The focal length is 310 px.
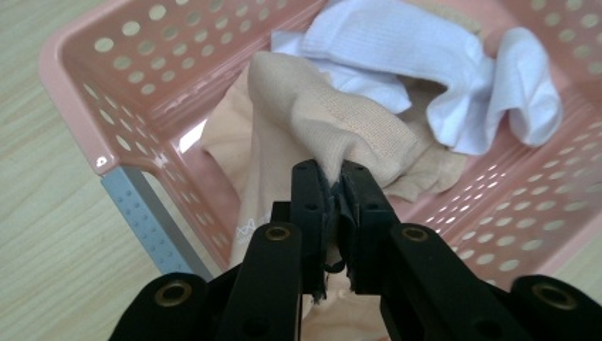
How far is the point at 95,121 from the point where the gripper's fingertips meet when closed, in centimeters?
10.2

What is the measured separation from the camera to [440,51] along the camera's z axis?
180 mm

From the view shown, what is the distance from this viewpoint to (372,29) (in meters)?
0.20

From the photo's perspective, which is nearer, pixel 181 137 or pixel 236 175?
pixel 236 175

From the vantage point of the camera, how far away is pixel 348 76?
18.9cm

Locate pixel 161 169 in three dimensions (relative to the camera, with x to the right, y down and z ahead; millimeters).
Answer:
(-75, 0, 164)

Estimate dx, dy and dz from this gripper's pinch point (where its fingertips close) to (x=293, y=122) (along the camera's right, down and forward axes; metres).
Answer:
(-0.013, -0.028, 0.018)

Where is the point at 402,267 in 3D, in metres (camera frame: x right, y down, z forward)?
(0.022, 0.021, 0.066)

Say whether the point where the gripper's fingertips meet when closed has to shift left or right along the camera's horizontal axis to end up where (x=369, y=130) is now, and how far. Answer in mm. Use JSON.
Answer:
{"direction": "right", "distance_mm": 23}

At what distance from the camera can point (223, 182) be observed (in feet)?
0.68

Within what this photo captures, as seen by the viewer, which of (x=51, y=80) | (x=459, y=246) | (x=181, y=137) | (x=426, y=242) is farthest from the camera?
(x=181, y=137)

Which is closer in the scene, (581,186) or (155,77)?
(581,186)

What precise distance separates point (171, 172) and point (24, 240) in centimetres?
11.6

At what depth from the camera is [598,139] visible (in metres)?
0.19

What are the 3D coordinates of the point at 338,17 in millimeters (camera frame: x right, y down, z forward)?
(25, -104, 208)

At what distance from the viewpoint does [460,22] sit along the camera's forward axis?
22.0 cm

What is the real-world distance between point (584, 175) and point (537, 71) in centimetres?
8.0

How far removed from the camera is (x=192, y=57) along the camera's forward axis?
195 millimetres

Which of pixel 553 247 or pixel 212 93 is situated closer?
pixel 553 247

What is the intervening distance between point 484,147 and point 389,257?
6.56 inches

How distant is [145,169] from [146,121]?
0.216ft

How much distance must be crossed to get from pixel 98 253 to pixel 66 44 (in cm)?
13.1

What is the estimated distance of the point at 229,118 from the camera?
21.0cm

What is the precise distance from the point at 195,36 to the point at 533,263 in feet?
0.69

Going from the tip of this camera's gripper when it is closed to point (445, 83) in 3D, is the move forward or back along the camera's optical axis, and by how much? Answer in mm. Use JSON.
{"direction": "forward", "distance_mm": 55}

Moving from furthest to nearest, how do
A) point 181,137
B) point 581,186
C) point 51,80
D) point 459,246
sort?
point 181,137
point 459,246
point 581,186
point 51,80

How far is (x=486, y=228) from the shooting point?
18.6 centimetres
